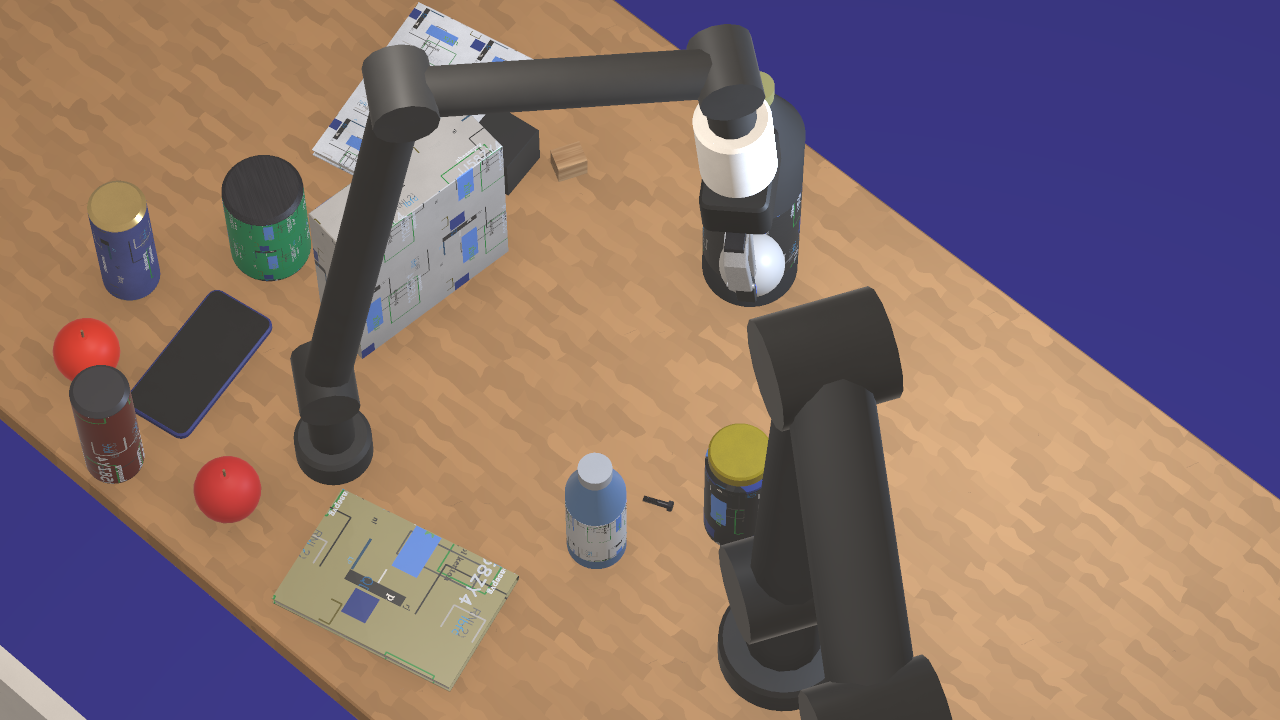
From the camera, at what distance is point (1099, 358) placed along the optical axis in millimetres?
4881

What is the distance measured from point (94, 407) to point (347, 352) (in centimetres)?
23.9

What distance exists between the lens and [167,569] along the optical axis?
4759 mm

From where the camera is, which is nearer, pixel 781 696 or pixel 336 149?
pixel 781 696

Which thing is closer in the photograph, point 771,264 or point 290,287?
point 771,264

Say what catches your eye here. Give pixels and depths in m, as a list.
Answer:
- can (124, 240): 3.920 m

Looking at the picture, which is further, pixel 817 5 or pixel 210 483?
pixel 817 5

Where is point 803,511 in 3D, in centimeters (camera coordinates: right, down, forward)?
(12.1, 11.2, 324.1)

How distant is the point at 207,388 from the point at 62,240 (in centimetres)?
21.3

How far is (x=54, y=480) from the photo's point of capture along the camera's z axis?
4.811 m

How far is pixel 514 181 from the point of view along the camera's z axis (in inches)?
160.07

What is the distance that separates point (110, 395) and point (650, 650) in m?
0.522

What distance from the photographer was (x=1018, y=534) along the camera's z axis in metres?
3.906

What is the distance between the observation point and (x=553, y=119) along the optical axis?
4.113 meters

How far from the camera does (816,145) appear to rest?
5.013m

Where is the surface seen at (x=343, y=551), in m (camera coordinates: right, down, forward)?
(-0.263, 0.170, 3.888)

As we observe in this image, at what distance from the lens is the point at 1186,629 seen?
12.670 feet

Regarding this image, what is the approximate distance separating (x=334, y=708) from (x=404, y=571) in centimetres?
83.1
